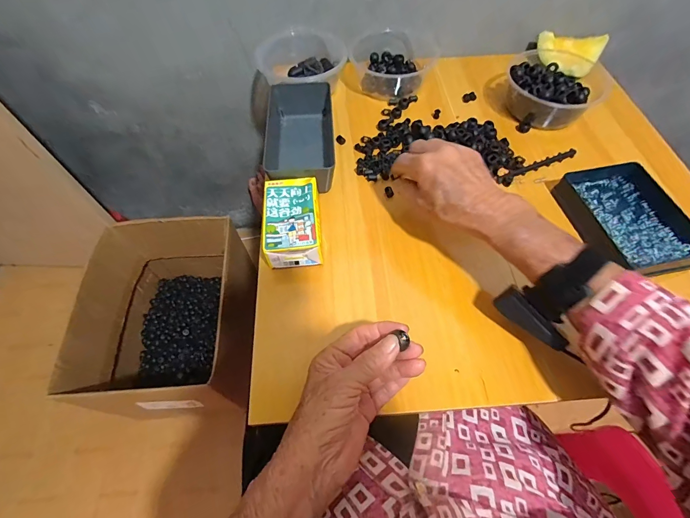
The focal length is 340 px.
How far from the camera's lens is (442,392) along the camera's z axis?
1.100 ft

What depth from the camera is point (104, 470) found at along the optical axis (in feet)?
2.435

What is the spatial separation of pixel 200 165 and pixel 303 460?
782mm

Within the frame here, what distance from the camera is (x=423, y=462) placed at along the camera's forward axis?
11.12 inches

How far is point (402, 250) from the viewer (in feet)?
1.377

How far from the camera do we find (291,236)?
38.4 cm

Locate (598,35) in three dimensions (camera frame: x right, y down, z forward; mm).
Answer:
(446, -393, 604)

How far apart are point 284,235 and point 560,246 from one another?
0.270 metres

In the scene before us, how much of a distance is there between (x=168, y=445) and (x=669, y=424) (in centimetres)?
84.9

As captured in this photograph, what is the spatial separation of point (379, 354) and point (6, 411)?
1031 mm

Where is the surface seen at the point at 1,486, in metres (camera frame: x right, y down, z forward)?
(-0.732, 0.485, 0.731)

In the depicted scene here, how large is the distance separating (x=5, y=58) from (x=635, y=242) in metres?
1.045

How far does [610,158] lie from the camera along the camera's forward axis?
48.5cm

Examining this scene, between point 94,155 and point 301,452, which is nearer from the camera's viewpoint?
point 301,452

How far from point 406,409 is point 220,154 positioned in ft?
2.347

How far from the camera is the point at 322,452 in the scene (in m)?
0.241

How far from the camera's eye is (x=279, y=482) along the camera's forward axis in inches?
9.24

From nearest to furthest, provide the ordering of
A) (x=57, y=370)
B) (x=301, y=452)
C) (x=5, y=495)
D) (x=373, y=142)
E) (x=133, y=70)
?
(x=301, y=452), (x=373, y=142), (x=57, y=370), (x=133, y=70), (x=5, y=495)

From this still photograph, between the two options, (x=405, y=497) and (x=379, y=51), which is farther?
(x=379, y=51)

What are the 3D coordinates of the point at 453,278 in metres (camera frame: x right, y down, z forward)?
(0.126, 0.023, 0.398)

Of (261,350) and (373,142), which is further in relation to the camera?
(373,142)

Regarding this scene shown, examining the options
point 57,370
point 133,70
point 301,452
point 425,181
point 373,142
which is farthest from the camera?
point 133,70

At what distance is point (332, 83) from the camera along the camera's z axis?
22.81 inches
